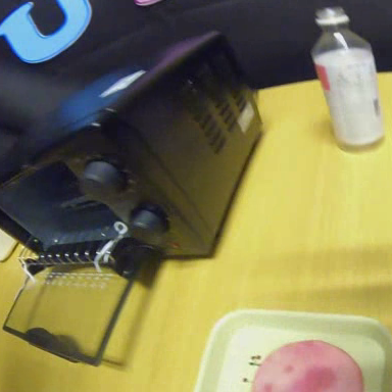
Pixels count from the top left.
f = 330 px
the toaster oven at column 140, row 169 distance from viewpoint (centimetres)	26.6
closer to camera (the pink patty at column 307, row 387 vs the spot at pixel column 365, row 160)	pink patty at column 307, row 387
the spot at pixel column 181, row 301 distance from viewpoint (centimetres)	33.1
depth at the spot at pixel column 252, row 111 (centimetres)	44.6
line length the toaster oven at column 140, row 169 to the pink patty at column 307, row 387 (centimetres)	22.5
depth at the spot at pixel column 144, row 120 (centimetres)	26.3
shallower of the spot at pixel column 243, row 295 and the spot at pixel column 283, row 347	spot at pixel column 283, row 347
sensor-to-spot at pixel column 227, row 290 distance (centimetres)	31.0
